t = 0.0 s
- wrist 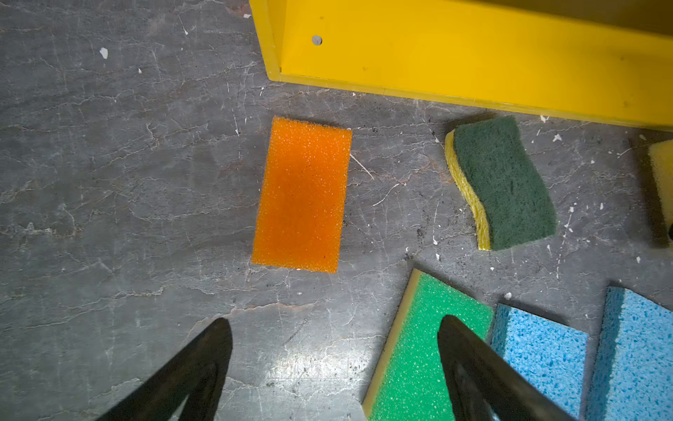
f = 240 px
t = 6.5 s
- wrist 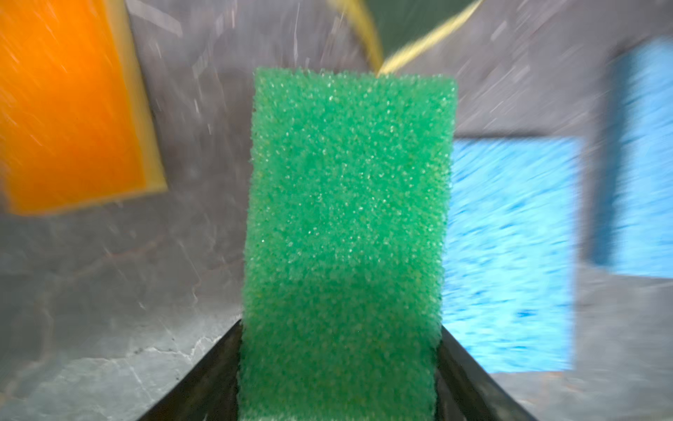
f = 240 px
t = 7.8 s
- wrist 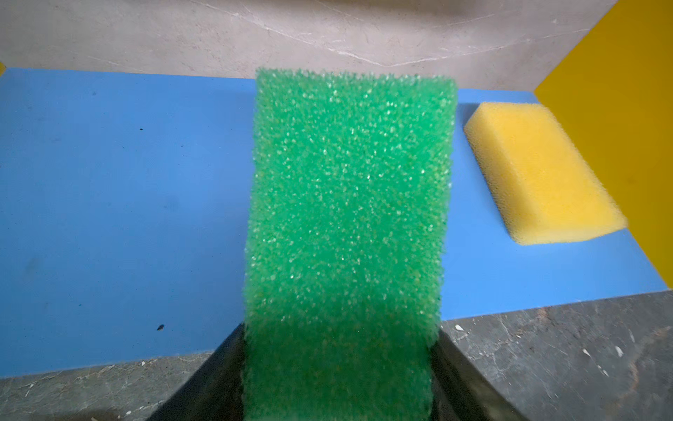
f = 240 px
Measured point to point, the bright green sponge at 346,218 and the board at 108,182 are 17 cm apart.
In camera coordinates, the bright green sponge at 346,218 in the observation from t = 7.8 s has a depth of 7 cm.
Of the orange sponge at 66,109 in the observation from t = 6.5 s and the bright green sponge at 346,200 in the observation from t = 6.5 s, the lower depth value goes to the bright green sponge.
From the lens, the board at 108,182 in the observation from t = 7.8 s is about 15 cm away.
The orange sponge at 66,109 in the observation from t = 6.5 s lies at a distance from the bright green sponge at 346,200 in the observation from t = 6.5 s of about 16 cm.
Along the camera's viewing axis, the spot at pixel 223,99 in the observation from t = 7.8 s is 20 cm out.
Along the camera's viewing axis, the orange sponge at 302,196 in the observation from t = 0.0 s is 19 cm out.
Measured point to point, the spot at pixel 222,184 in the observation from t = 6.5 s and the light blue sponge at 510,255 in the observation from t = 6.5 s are 17 cm apart.
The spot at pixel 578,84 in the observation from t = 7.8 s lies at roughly 22 cm from the camera.
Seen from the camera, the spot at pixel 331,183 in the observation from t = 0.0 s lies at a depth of 20 cm.
